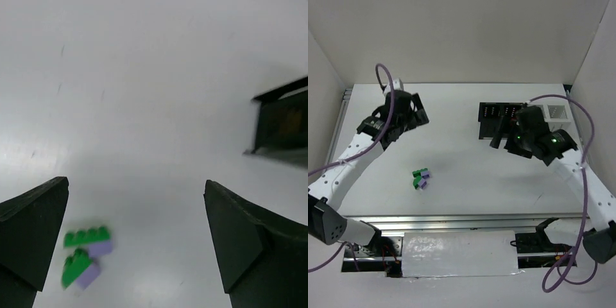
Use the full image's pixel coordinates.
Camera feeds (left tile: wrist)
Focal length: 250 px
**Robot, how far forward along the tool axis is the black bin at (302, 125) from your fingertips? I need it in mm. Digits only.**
176

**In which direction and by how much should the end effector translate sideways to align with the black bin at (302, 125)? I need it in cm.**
22.5 right

